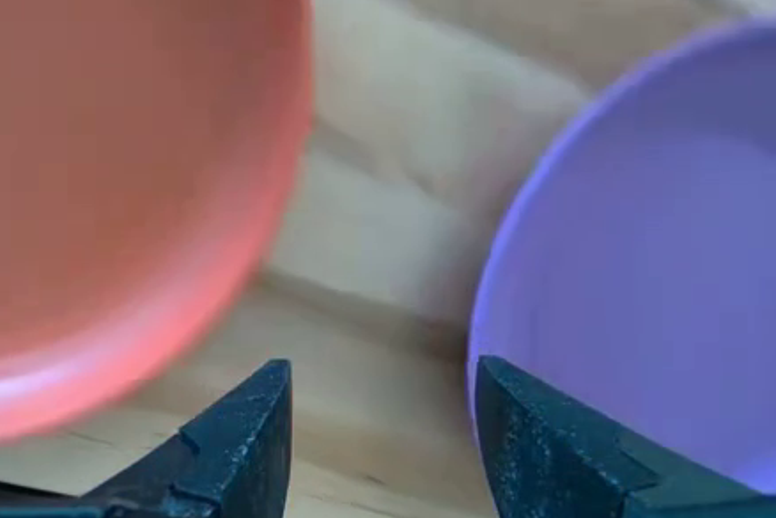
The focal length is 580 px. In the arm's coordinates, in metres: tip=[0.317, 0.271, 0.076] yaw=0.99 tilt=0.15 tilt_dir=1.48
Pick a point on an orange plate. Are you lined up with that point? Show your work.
Orange plate: at (32, 121)
Going straight down, the gripper lands at: (333, 268)
Error right in the picture ≈ -0.085 m
Error up in the picture ≈ 0.047 m
Picture right, in the arm's axes = (cos(yaw), sin(yaw)) = (cos(0.99), sin(0.99)) = (0.549, 0.836)
Picture up, in the arm's axes = (-sin(yaw), cos(yaw)) = (-0.836, 0.549)
Move = error right × picture right + error up × picture up = -0.085 × (0.549, 0.836) + 0.047 × (-0.836, 0.549) = (-0.086, -0.045) m
New position = tip + move = (0.317, 0.271) + (-0.086, -0.045) = (0.231, 0.226) m
Distance to move = √((-0.086)² + (-0.045)²) = 0.097 m
Lined up (within 0.02 m)? 0.097 ≥ 0.02, so no
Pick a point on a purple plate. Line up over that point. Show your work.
Purple plate: at (682, 295)
Going straight down, the gripper lands at: (333, 268)
Error right in the picture ≈ 0.135 m
Error up in the picture ≈ -0.017 m
Picture right, in the arm's axes = (cos(yaw), sin(yaw)) = (cos(0.99), sin(0.99)) = (0.549, 0.836)
Picture up, in the arm's axes = (-sin(yaw), cos(yaw)) = (-0.836, 0.549)
Move = error right × picture right + error up × picture up = 0.135 × (0.549, 0.836) + (-0.017) × (-0.836, 0.549) = (0.088, 0.104) m
New position = tip + move = (0.317, 0.271) + (0.088, 0.104) = (0.405, 0.375) m
Distance to move = √(0.088² + 0.104²) = 0.136 m
Already lined up (within 0.02 m)? 0.136 ≥ 0.02, so no
